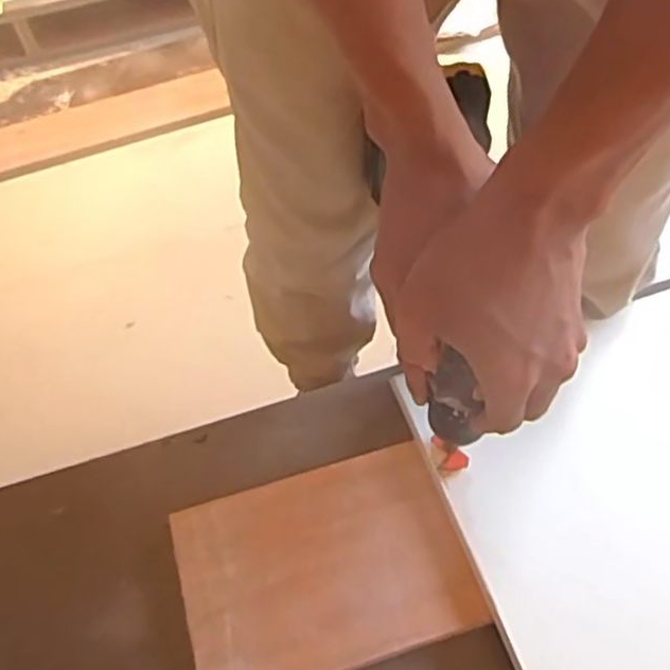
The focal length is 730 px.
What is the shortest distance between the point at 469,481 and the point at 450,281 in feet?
0.81

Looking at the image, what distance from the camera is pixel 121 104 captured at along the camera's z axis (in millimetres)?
1300

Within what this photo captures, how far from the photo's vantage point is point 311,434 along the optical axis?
2.084ft

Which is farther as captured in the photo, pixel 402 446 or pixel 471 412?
pixel 402 446

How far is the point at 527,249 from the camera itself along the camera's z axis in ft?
1.13

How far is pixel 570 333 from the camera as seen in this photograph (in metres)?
0.36

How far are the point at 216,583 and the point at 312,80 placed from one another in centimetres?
36.2

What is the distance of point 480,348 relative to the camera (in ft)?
1.17

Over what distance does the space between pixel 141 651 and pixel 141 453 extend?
0.15 m

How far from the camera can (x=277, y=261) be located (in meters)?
0.60

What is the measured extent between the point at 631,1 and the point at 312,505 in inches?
16.41

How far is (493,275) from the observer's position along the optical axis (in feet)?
1.15

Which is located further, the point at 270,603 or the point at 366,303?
the point at 366,303

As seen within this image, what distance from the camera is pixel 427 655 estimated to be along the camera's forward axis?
0.54 metres

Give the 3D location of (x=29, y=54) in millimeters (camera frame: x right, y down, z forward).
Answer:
(-575, -528, 1385)

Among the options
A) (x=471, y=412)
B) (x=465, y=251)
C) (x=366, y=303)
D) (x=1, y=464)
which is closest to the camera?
(x=465, y=251)

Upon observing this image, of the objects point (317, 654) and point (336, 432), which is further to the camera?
point (336, 432)

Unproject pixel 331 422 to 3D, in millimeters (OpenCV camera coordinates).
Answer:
(-3, 76, 640)

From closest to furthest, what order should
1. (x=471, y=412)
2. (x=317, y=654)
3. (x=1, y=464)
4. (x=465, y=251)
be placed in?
(x=465, y=251) < (x=471, y=412) < (x=317, y=654) < (x=1, y=464)

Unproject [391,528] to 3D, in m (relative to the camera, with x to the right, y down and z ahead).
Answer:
(0.043, 0.147, 0.560)

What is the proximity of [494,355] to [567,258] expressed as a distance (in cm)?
5.9

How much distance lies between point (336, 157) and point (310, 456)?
252mm

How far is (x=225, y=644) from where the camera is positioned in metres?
0.53
